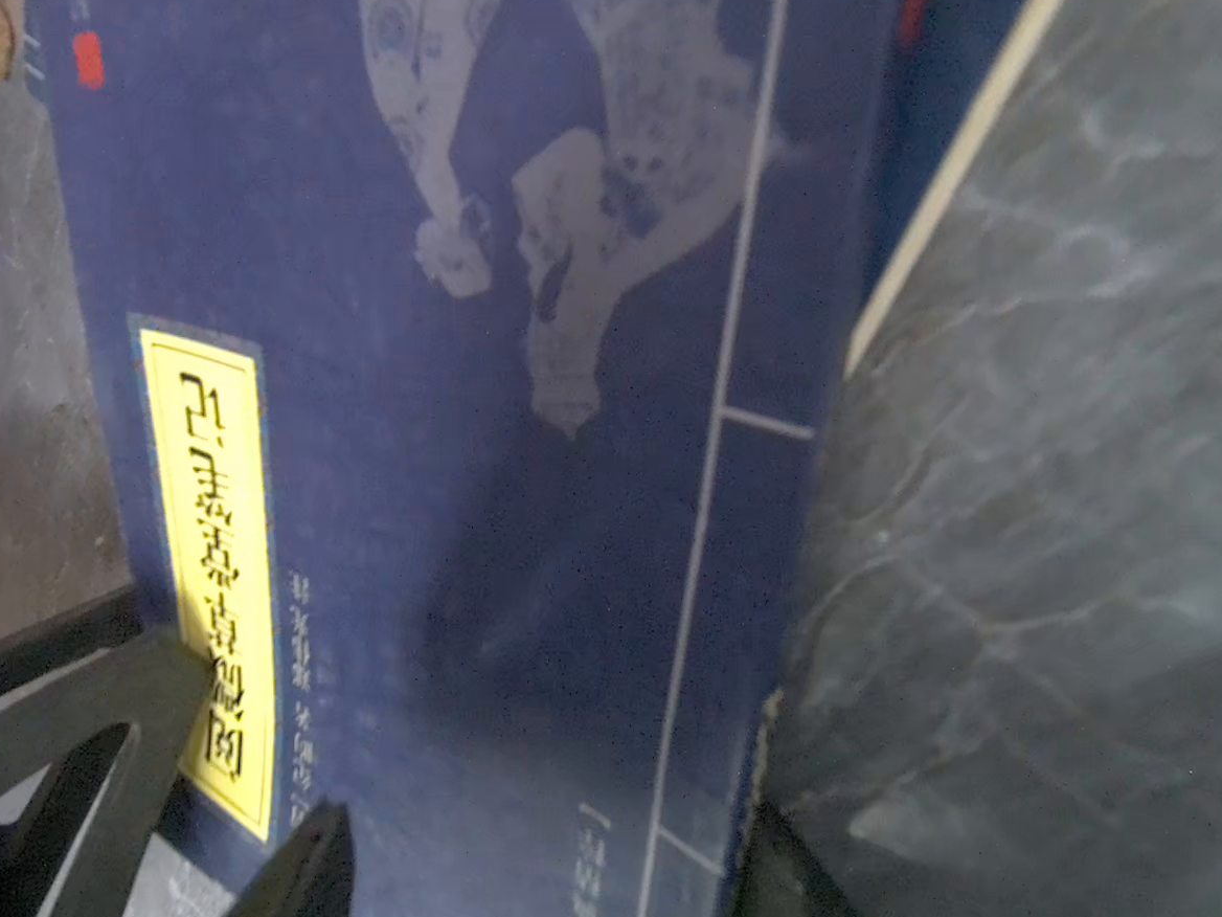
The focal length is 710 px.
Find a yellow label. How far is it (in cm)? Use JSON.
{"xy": [203, 387], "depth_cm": 12.2}
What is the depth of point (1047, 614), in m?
0.073
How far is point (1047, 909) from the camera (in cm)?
7.8
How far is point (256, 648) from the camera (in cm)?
13.0
